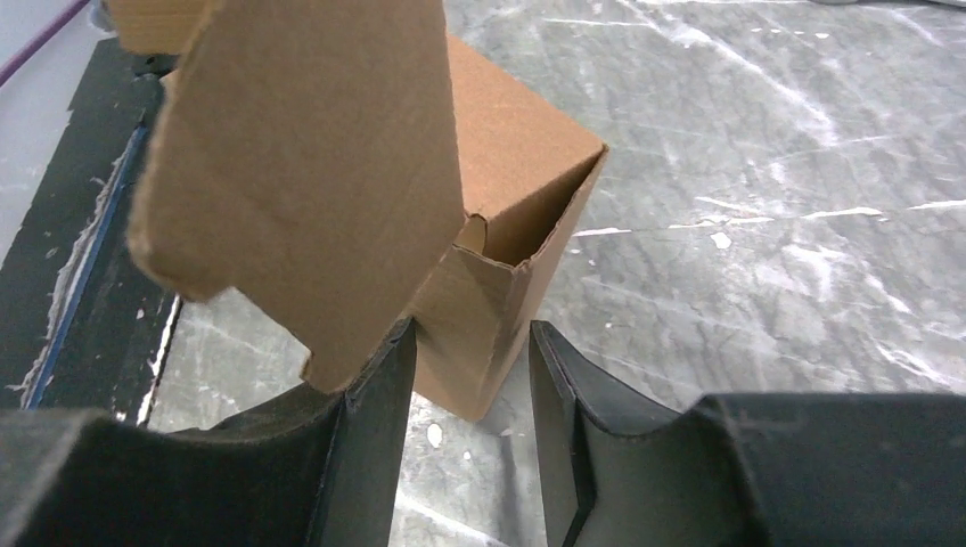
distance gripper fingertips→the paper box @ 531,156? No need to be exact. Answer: 5 cm
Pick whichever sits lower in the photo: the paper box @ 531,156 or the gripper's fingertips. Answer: the gripper's fingertips
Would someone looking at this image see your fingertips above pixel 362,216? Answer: no
